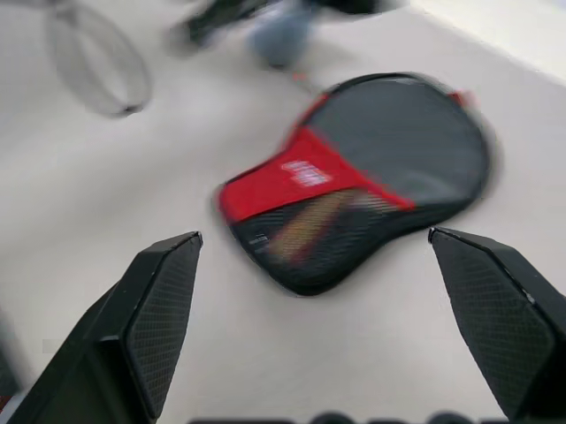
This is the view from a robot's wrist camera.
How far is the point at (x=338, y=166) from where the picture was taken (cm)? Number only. 32.2
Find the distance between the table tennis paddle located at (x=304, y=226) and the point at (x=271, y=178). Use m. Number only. 0.054
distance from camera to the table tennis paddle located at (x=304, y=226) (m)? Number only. 0.287
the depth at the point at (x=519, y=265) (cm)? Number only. 7.3
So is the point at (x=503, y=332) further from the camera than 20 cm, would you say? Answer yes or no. No
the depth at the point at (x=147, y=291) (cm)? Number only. 6.8
